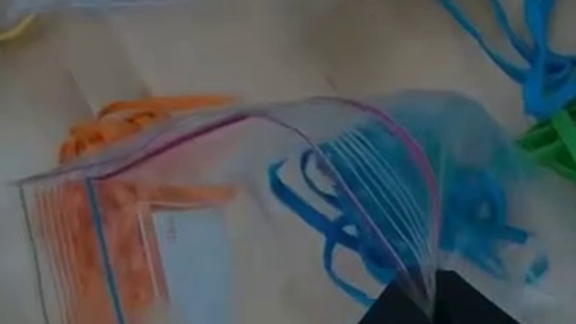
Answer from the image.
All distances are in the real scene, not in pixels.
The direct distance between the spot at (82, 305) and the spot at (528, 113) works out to 28 centimeters.
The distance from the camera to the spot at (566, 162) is 21 centimeters.
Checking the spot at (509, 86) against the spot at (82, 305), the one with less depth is the spot at (509, 86).
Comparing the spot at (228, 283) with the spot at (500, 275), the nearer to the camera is the spot at (500, 275).
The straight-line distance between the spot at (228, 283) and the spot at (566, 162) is 18 centimeters.
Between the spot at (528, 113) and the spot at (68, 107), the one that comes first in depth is the spot at (528, 113).
